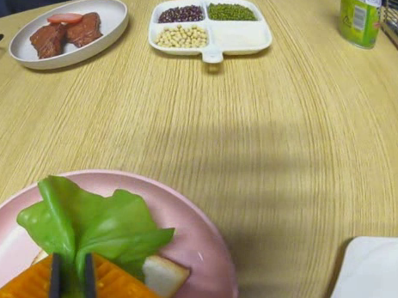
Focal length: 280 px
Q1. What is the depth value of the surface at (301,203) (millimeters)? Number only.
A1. 214

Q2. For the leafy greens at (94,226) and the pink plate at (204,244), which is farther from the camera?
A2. pink plate

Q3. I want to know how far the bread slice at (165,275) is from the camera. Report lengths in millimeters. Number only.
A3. 152

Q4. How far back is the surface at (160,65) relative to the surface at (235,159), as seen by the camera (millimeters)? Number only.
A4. 84

